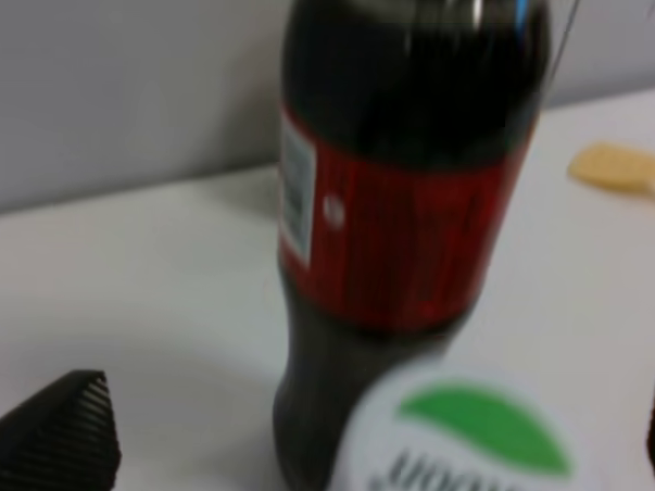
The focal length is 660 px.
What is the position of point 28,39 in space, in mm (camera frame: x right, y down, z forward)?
(-136, -94, 306)

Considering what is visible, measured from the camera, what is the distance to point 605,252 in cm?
36.1

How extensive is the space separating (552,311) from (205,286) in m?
0.17

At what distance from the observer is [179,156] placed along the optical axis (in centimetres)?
38.7

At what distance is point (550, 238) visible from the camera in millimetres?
363

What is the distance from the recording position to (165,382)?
0.28 metres

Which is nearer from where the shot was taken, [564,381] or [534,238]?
[564,381]

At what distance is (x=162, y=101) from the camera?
0.36 metres

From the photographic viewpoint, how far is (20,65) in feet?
1.02

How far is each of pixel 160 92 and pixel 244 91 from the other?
51mm

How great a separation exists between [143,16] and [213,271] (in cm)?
12.9

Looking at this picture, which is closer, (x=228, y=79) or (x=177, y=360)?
(x=177, y=360)

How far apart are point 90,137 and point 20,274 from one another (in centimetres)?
8.2

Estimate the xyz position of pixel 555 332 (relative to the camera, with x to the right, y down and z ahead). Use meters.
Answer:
(0.106, 0.040, 0.304)

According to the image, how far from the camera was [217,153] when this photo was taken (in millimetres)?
400

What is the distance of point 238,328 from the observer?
0.31m

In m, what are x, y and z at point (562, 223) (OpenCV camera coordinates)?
(0.134, -0.013, 0.377)

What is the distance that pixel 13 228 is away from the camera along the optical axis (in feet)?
1.11
